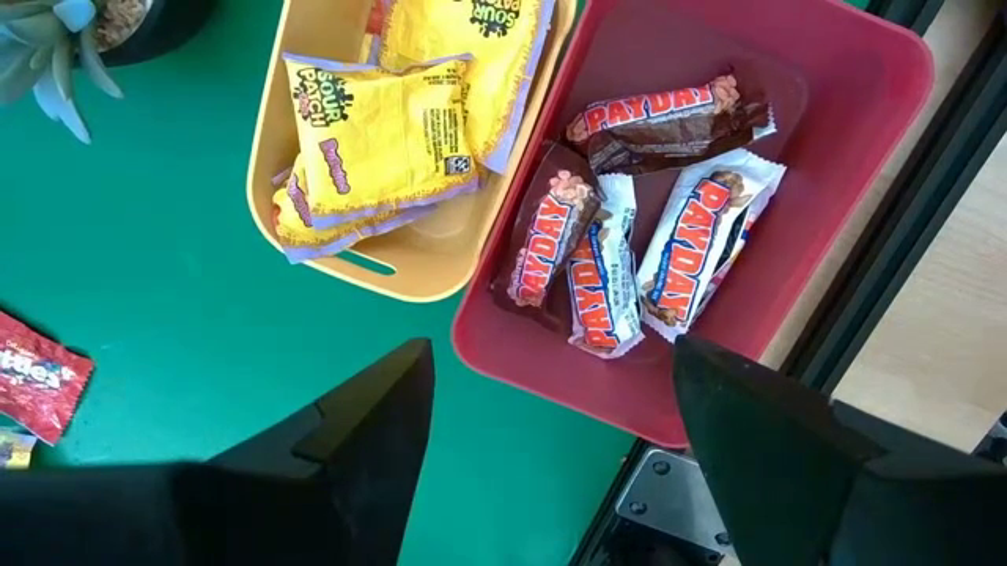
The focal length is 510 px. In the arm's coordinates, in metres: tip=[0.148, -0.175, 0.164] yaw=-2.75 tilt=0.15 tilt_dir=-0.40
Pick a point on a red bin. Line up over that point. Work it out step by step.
Red bin: pixel (841, 68)
Where the gripper would land: (553, 252)
Gap right in the picture: about 0.119 m
Gap up in the picture: about 0.079 m
Picture right, in the arm's axes = (cos(yaw), sin(yaw)) = (cos(-2.75), sin(-2.75)) = (-0.924, -0.382)
Picture up, in the arm's axes = (-sin(yaw), cos(yaw)) = (0.382, -0.924)
Move = gap right * picture right + gap up * picture up = 0.119 * (-0.924, -0.382) + 0.079 * (0.382, -0.924) = (-0.080, -0.118) m
New position = tip + move = (0.148, -0.175) + (-0.080, -0.118) = (0.068, -0.293) m
Length of the move = sqrt((-0.080)^2 + (-0.118)^2) = 0.143 m
Lined up already (within 0.02 m)? 0.143 >= 0.02, so no
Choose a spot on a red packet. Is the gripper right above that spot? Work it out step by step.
Red packet: pixel (43, 371)
Where the gripper would land: (553, 252)
Gap right in the picture: about -0.317 m
Gap up in the picture: about -0.089 m
Picture right, in the arm's axes = (cos(yaw), sin(yaw)) = (cos(-2.75), sin(-2.75)) = (-0.924, -0.382)
Picture up, in the arm's axes = (-sin(yaw), cos(yaw)) = (0.382, -0.924)
Move = gap right * picture right + gap up * picture up = -0.317 * (-0.924, -0.382) + (-0.089) * (0.382, -0.924) = (0.259, 0.203) m
New position = tip + move = (0.148, -0.175) + (0.259, 0.203) = (0.407, 0.028) m
Length of the move = sqrt(0.259^2 + 0.203^2) = 0.329 m
Lined up (within 0.02 m)? 0.329 >= 0.02, so no
